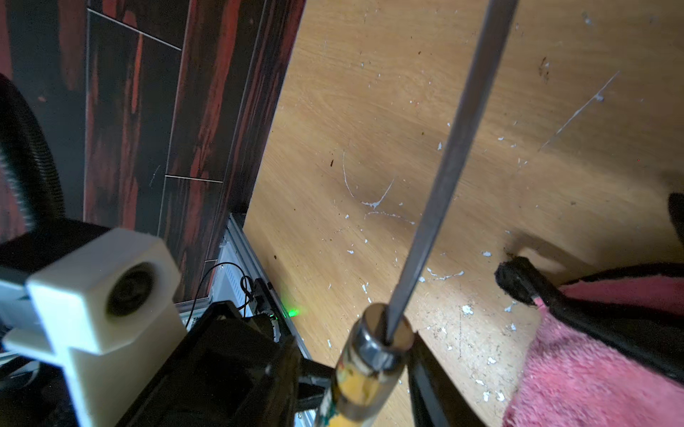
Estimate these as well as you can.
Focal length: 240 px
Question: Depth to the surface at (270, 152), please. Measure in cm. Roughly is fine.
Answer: about 50 cm

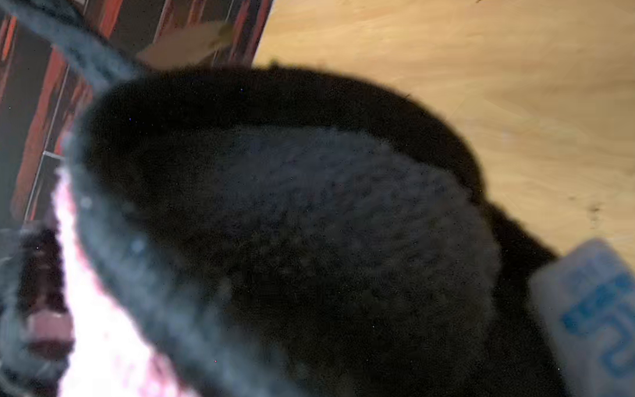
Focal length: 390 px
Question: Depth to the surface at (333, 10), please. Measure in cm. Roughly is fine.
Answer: about 55 cm

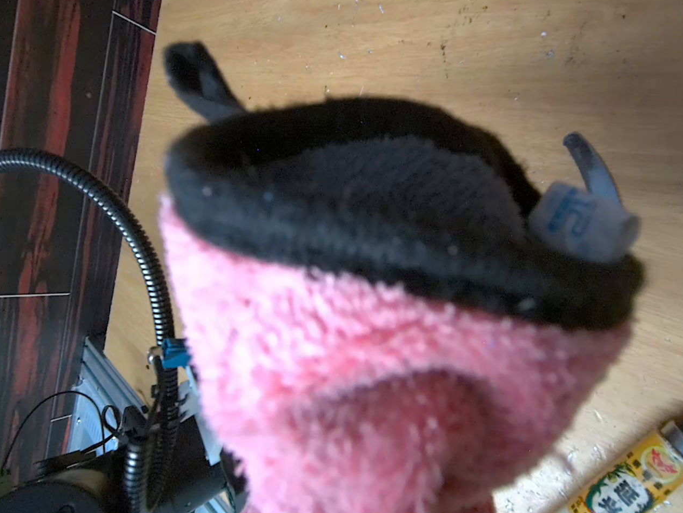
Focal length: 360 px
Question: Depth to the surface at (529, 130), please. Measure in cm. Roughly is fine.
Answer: about 23 cm

